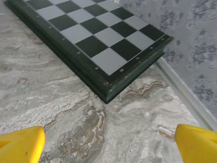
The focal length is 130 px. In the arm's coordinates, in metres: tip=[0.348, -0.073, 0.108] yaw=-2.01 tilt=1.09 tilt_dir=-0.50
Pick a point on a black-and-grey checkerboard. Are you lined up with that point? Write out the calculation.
Black-and-grey checkerboard: at (98, 32)
Where the gripper would land, going straight down: (102, 153)
Error right in the image: about -0.013 m
Error up in the image: about 0.185 m
Image right, in the arm's axes = (cos(yaw), sin(yaw)) = (cos(-2.01), sin(-2.01)) = (-0.425, -0.905)
Image up, in the arm's axes = (-sin(yaw), cos(yaw)) = (0.905, -0.425)
Move = error right * image right + error up * image up = -0.013 * (-0.425, -0.905) + 0.185 * (0.905, -0.425) = (0.173, -0.067) m
New position = tip + move = (0.348, -0.073) + (0.173, -0.067) = (0.521, -0.140) m
Length of the move = sqrt(0.173^2 + (-0.067)^2) = 0.186 m
Lined up (within 0.02 m)? 0.186 >= 0.02, so no
